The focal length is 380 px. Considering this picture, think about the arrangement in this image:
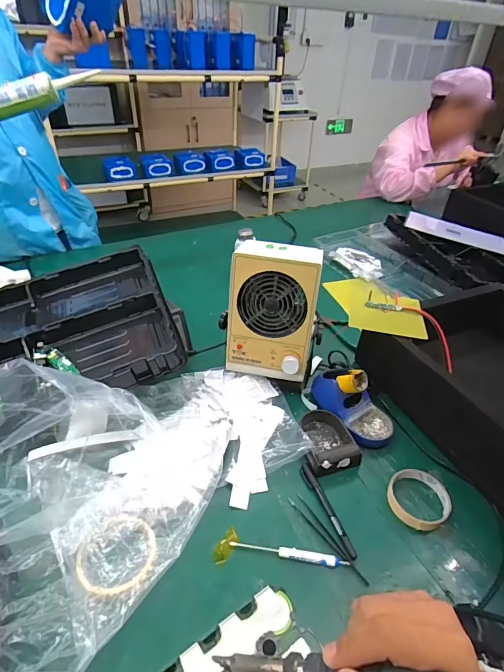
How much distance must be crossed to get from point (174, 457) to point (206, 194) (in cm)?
231.3

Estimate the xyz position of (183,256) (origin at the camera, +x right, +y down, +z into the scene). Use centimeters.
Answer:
(-19.0, -22.1, 105.1)

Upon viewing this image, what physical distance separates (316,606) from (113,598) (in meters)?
0.23

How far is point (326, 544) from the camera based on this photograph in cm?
48.2

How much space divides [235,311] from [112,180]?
149.3cm

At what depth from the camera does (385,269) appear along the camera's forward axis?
104.9cm

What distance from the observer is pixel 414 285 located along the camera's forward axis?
38.82 inches

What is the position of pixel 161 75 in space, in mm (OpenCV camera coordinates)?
(-406, -1174, 1705)

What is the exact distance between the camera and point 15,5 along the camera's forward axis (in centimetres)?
188.2

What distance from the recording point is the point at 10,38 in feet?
3.04

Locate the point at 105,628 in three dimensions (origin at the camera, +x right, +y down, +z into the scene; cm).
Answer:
(-14.4, 28.7, 37.2)

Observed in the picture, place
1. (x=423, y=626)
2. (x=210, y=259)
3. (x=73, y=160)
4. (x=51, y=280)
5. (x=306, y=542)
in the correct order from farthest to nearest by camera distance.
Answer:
1. (x=73, y=160)
2. (x=210, y=259)
3. (x=51, y=280)
4. (x=306, y=542)
5. (x=423, y=626)

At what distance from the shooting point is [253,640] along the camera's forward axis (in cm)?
29.5

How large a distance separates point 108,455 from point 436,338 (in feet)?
1.88

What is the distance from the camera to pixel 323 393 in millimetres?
641

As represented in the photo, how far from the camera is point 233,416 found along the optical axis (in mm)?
634

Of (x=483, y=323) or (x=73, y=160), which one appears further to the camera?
(x=73, y=160)

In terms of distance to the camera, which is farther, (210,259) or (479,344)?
(210,259)

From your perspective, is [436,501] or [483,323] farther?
[483,323]

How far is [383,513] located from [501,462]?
6.71 inches

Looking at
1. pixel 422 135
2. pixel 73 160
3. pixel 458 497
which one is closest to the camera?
pixel 458 497

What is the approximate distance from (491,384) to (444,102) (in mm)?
1121

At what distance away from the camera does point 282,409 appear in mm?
642
